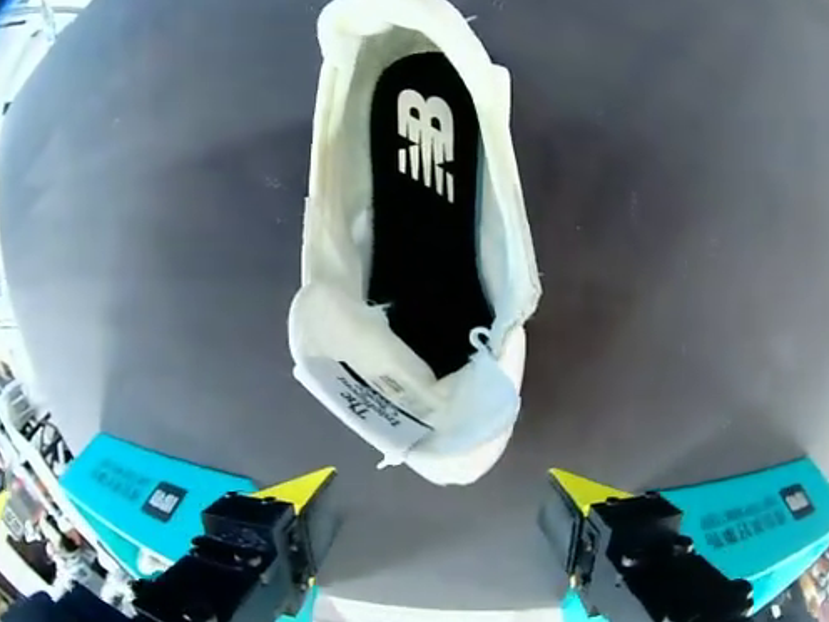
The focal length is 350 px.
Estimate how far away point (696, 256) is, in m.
0.203
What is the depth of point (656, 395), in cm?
25.5
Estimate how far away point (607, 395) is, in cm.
25.8
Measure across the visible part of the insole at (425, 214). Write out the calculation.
Actual span ≈ 5.4 cm
Opposite edges: (372, 219), (476, 211)
Span in the image = √((476 − 372)² + (219 − 211)²) = 104 px
